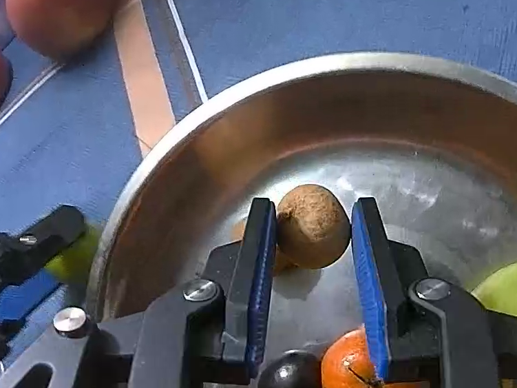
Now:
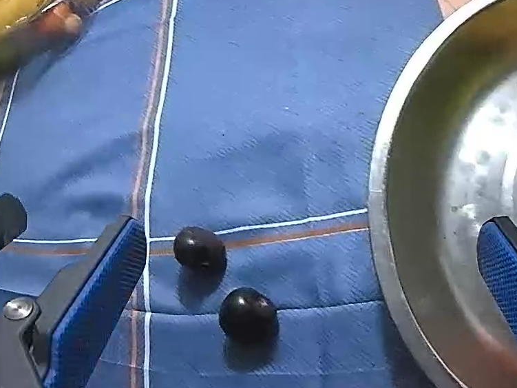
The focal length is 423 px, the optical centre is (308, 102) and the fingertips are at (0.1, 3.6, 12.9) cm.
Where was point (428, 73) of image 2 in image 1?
[120, 253]
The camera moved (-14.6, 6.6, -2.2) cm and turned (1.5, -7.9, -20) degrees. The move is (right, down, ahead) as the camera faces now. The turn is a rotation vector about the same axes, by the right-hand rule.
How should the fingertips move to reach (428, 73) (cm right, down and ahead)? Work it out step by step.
Same point in image 1: (120, 253)
Lens distortion: too large to triangulate
Estimated depth ≈ 19.6 cm
Right of the camera ≈ 5.7 cm
Down from the camera ≈ -1.4 cm
Offset = (right, down, depth) − fingertips = (5.7, -1.4, 19.6) − (0.1, 3.6, 12.9) = (5.6, -5.0, 6.7) cm
Between the fingers? no
